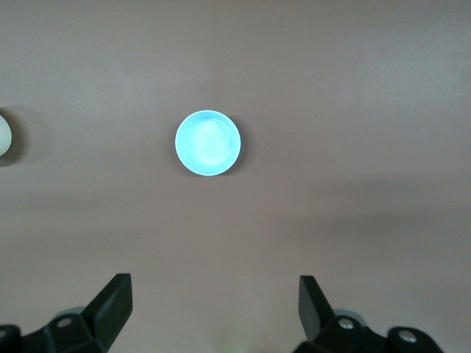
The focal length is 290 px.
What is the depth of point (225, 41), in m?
0.53
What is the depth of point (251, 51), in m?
0.53
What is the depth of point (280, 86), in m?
0.54
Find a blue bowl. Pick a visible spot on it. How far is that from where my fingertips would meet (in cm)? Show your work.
Where the fingertips would meet: pixel (218, 281), depth: about 16.4 cm
Blue bowl: pixel (208, 137), depth: about 55.9 cm
Forward = object depth - fingertip depth = 55.9 - 16.4 = 39.5 cm
Right of the fingertips: about -4.5 cm
Down from the fingertips: about -13.8 cm
Total distance = sqrt(forward^2 + right^2 + down^2) = sqrt(39.5^2 + (-4.5)^2 + (-13.8)^2) = 42.1 cm
